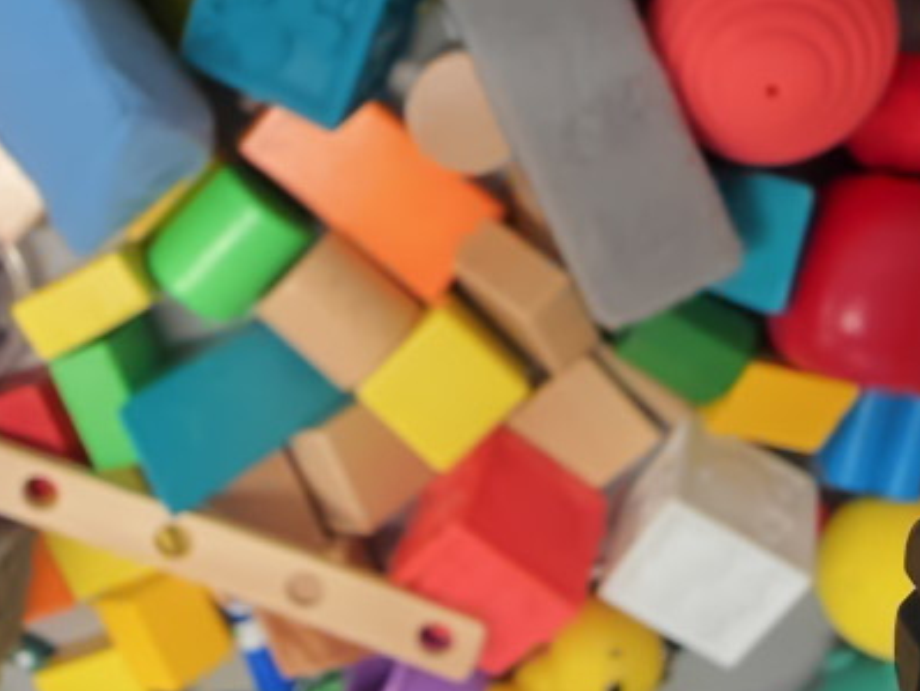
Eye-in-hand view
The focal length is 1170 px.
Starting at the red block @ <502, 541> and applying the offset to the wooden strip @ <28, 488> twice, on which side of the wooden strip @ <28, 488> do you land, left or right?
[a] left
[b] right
a
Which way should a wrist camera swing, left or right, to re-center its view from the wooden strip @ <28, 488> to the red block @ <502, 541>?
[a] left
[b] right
b
